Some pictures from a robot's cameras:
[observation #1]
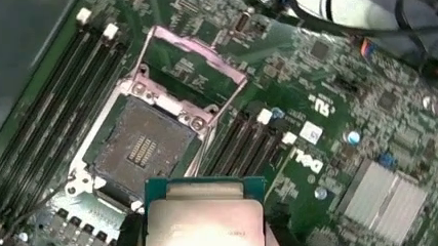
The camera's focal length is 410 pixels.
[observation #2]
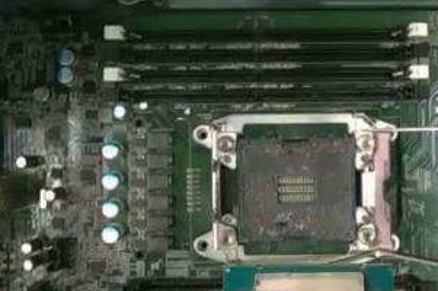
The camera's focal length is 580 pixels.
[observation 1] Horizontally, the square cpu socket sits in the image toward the left.
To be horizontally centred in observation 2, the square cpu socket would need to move left.
